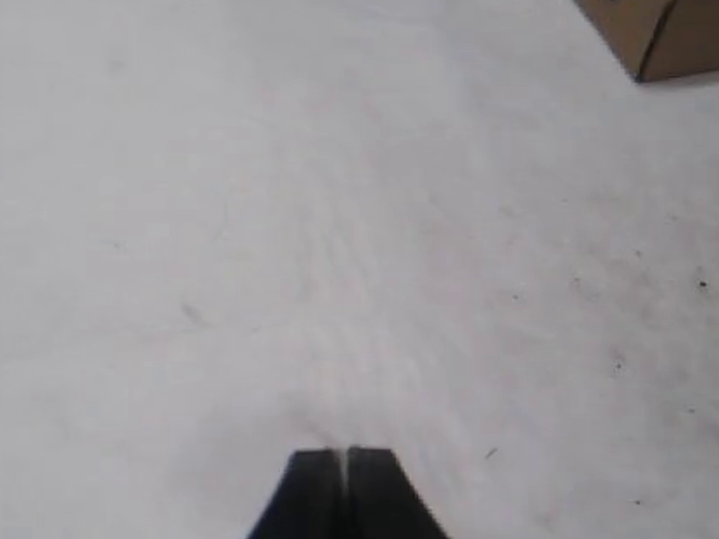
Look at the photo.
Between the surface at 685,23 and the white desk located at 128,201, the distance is 26.2 centimetres.
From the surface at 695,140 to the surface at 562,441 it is 17.8 centimetres.
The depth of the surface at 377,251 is 34.1 centimetres.
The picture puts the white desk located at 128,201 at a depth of 34.2 centimetres.
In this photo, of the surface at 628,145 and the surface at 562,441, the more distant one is the surface at 628,145.
